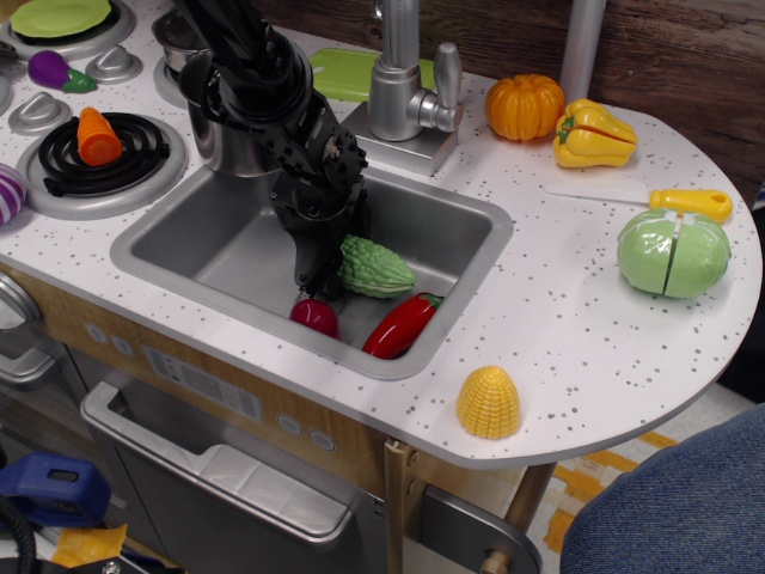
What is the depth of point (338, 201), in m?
0.50
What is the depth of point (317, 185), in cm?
46.8
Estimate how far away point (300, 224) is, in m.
0.52
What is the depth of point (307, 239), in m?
0.54
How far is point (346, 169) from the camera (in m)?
0.47
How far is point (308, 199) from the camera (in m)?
0.49
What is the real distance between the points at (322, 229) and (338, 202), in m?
0.03
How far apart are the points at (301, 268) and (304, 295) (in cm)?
2.6
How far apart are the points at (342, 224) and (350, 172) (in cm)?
6.3
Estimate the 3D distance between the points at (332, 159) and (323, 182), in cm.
3.3
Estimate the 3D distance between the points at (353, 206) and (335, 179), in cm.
9.7
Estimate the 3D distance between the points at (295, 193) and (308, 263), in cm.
6.2
